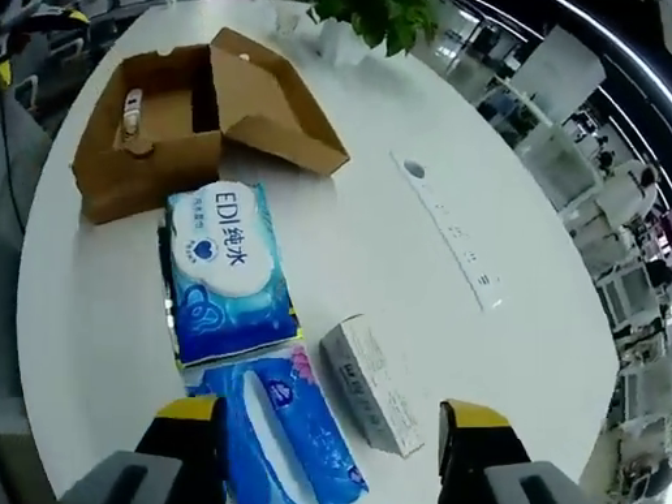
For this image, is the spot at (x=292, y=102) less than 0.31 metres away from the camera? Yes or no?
No
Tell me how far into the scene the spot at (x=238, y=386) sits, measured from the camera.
153 millimetres
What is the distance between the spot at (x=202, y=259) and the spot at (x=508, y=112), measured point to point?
4503 millimetres
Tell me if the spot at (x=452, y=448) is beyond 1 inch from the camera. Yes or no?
Yes
